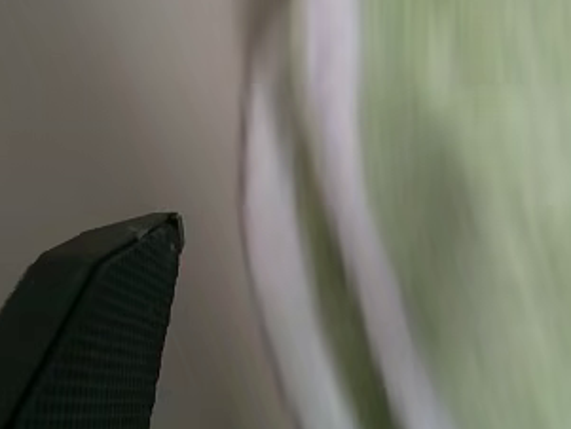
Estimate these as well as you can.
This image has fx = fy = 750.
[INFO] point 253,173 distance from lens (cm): 13.9
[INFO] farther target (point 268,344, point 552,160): point 552,160
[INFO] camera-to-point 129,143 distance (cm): 12.7
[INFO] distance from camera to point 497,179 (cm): 16.4
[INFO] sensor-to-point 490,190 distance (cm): 16.1
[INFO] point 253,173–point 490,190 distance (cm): 5.6
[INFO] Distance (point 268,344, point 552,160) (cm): 9.0
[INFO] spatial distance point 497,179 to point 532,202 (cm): 1.2
